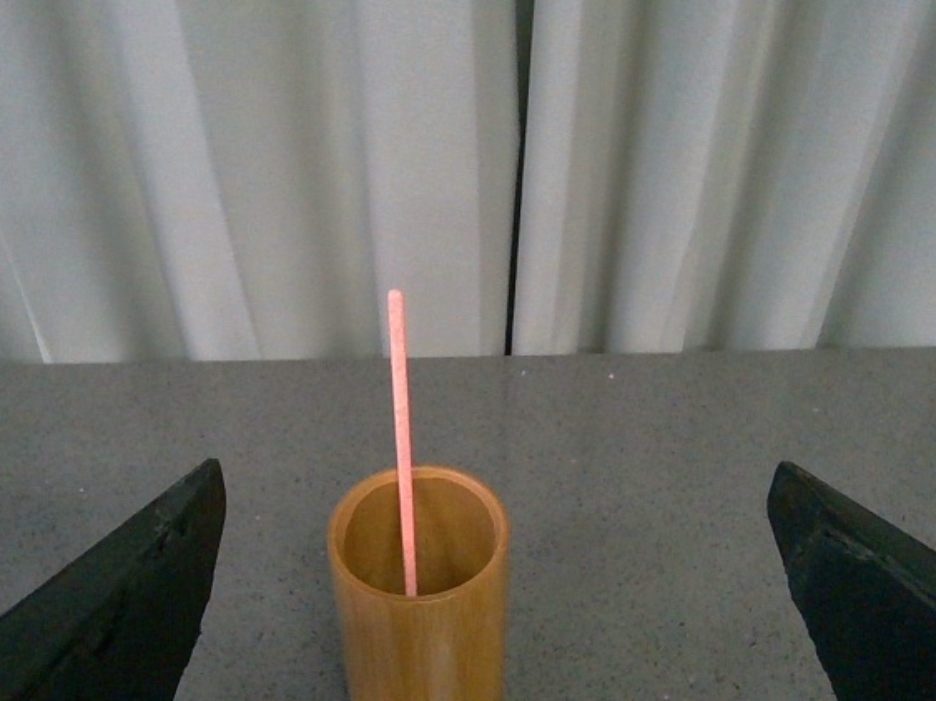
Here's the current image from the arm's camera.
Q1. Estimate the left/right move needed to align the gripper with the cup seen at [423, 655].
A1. left: 0.4 inches

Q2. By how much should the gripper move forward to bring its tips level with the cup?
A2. 3.7 inches

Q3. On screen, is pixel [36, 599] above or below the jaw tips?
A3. below

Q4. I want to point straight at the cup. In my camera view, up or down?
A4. down

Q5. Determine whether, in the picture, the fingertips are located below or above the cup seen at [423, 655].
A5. above

